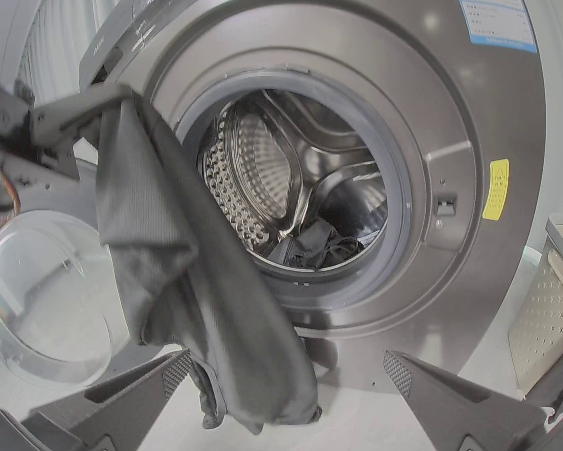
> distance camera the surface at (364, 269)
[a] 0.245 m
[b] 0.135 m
[a] 0.245 m
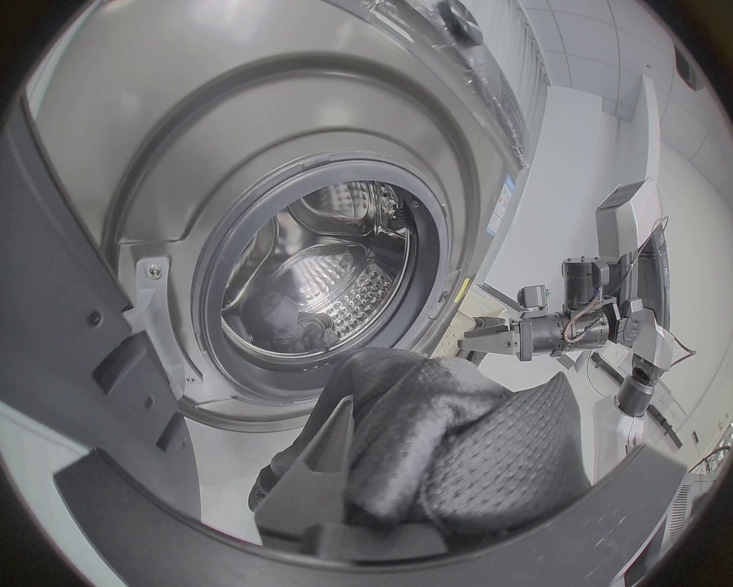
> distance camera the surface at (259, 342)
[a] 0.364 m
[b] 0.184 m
[a] 0.364 m
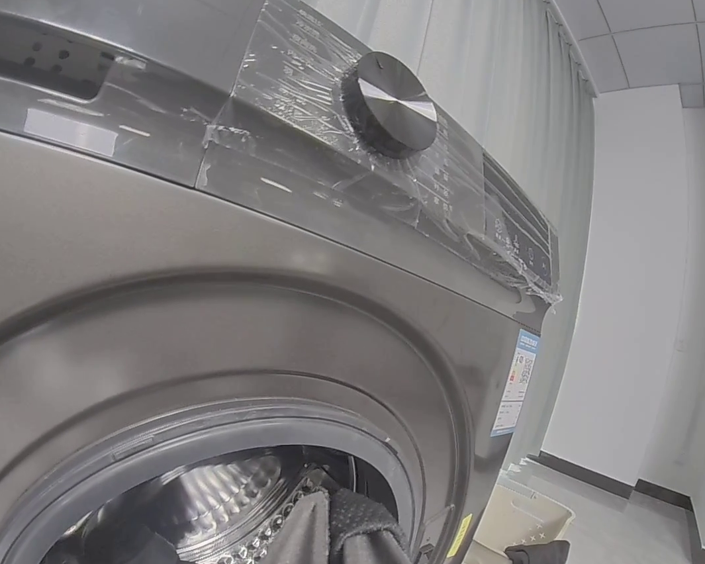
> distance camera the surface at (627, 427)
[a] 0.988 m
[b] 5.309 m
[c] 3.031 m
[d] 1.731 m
[d] 1.731 m
